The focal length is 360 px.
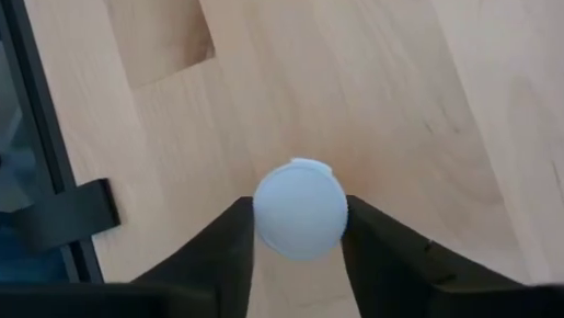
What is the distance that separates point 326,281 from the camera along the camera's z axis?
0.517 ft

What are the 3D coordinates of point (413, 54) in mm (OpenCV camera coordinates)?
(54, -44, 149)

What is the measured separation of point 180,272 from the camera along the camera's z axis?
0.061 meters

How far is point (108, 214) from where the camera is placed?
0.547 ft

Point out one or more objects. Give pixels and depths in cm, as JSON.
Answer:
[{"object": "white-capped bottle", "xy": [300, 207], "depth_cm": 9.8}]

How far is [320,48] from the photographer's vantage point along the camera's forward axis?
15.5 cm

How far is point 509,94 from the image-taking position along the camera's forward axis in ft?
0.474

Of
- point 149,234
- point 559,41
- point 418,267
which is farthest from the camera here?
point 149,234

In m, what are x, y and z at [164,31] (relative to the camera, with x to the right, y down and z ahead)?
(-0.057, -0.061, 0.166)

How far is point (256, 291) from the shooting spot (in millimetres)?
162

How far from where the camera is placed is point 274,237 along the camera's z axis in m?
0.099

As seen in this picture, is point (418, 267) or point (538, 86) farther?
point (538, 86)

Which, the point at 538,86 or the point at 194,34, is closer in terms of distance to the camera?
the point at 538,86

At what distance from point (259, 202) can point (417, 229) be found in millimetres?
83

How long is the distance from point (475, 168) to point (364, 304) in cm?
8.7

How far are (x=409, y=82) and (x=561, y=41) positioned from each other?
57mm

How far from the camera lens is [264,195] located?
9.9cm
